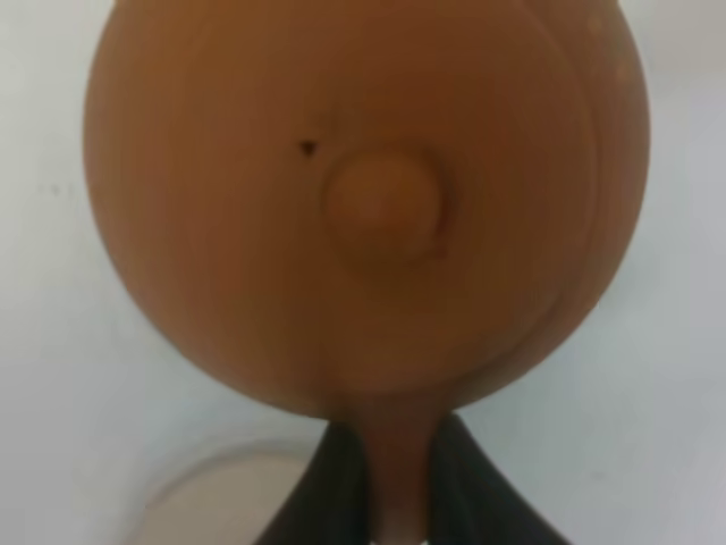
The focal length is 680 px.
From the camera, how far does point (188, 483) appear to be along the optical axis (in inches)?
10.05

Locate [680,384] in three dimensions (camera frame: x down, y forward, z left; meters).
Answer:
(0.049, 0.313, -0.145)

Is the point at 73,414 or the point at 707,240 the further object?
the point at 707,240

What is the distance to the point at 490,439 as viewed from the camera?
0.961 feet

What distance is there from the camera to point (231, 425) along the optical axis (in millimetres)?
256

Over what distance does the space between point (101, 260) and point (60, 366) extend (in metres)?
0.04

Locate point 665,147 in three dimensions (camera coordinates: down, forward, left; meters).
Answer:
(-0.053, 0.284, -0.125)

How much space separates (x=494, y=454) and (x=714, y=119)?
0.552 ft

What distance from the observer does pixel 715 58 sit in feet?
0.92

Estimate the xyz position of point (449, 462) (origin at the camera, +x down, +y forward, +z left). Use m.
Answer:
(0.026, 0.097, -0.013)

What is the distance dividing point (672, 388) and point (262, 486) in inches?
7.39

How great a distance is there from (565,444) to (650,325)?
64 mm

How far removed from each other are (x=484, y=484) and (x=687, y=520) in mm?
291

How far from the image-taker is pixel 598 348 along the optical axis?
11.68 inches

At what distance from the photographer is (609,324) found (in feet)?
0.97

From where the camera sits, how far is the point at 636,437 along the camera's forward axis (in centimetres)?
31.5

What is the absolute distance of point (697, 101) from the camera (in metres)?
0.28

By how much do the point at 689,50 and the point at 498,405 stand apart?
163mm

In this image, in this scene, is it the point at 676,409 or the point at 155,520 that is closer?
the point at 155,520

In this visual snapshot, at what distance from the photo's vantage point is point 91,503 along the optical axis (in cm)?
24.5

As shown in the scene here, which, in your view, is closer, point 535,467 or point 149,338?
point 149,338
